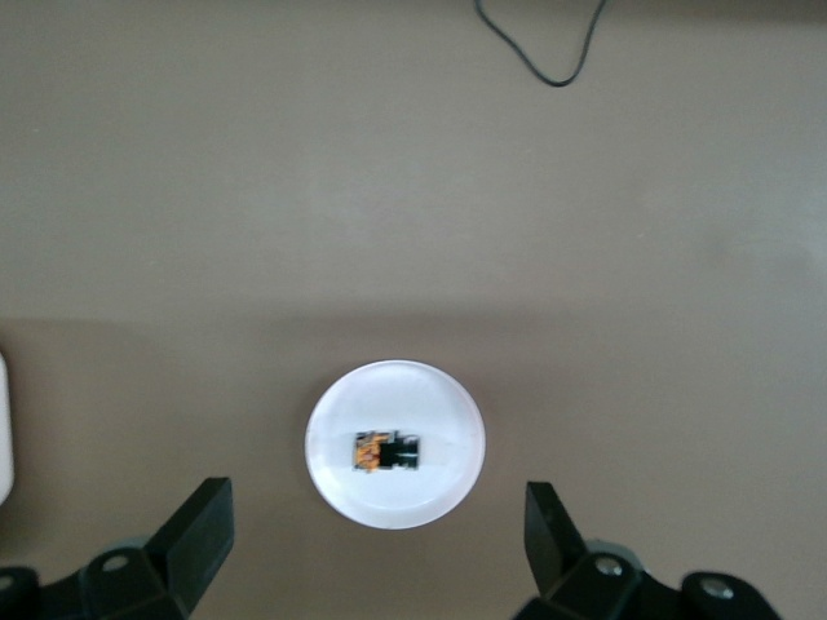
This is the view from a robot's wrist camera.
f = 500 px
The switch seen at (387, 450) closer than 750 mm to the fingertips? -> Yes.
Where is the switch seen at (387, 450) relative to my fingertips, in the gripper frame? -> 16 mm to the left, 122 mm down, 337 mm forward.
